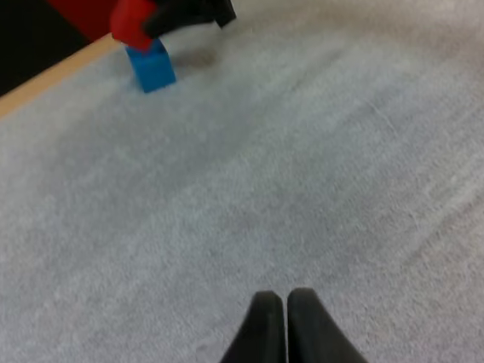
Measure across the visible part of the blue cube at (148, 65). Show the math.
Physical size ≈ 3.8 cm
Edge pixels: (135, 70), (169, 58)
Size in pixels = √((169 − 135)² + (70 − 58)²) = 36 px
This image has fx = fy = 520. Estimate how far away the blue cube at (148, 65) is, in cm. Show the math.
Depth = focal length × physical size / size in pixels = 520 × 3.8 / 36 = 54.9 cm
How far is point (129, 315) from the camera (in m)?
0.416
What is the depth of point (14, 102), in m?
0.597
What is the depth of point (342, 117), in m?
0.530
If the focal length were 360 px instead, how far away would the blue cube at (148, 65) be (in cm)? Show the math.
Depth = focal length × physical size / size in pixels = 360 × 3.8 / 36 = 38.0 cm
